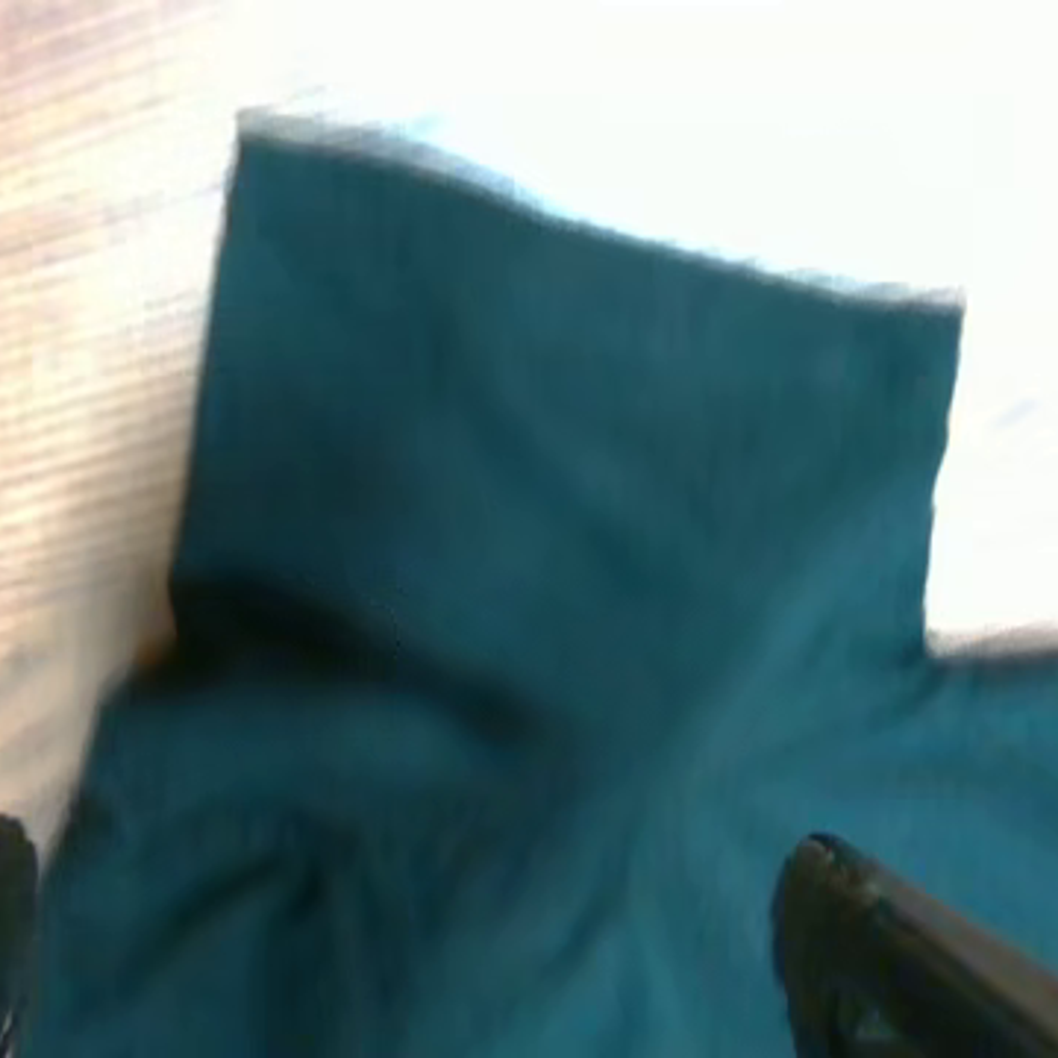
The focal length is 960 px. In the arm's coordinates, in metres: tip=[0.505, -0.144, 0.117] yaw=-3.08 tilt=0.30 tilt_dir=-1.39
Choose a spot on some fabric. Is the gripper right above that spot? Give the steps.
Fabric: at (548, 674)
Spot straight below the gripper: (429, 593)
Gap right in the image ≈ 0.028 m
Gap up in the image ≈ -0.019 m
Image right, in the arm's axes = (cos(yaw), sin(yaw)) = (cos(-3.08), sin(-3.08)) = (-0.998, -0.062)
Image up, in the arm's axes = (-sin(yaw), cos(yaw)) = (0.062, -0.998)
Move = gap right × image right + gap up × image up = 0.028 × (-0.998, -0.062) + (-0.019) × (0.062, -0.998) = (-0.029, 0.017) m
Goal = tip + move = (0.505, -0.144) + (-0.029, 0.017) = (0.476, -0.127) m
Length of the move = √((-0.029)² + 0.017²) = 0.034 m
Lined up (within 0.02 m)? 0.034 ≥ 0.02, so no
